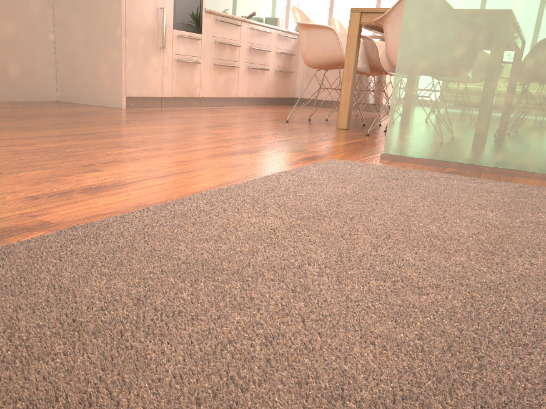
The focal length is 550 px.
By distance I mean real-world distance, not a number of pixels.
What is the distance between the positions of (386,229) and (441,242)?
5.0 inches

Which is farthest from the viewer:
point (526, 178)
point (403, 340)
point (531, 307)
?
point (526, 178)

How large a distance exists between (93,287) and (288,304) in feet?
0.90

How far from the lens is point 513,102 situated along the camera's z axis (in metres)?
2.33

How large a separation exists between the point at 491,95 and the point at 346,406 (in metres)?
2.11

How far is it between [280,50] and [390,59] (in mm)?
3485

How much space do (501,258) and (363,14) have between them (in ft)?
10.6

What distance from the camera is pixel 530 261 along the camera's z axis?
107 cm

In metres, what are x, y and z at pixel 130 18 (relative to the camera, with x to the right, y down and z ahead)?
(-1.13, -1.46, 4.51)

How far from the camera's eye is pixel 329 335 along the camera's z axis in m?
0.67

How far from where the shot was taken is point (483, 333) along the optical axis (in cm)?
71

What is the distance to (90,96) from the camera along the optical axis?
4692mm

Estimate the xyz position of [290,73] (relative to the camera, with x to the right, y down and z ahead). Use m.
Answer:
(0.22, -1.68, 7.39)

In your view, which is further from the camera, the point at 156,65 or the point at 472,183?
the point at 156,65

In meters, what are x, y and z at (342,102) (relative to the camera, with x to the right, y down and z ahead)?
(0.50, -0.73, 4.12)

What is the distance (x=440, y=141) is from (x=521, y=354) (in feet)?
6.27

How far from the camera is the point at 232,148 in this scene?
2555 millimetres

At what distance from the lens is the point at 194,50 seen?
17.6 feet

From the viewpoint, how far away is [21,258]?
2.78 feet

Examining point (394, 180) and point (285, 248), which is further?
point (394, 180)

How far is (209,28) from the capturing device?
5.54 meters

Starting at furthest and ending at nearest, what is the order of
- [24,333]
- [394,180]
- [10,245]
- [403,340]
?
[394,180], [10,245], [403,340], [24,333]

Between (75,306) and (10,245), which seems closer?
(75,306)
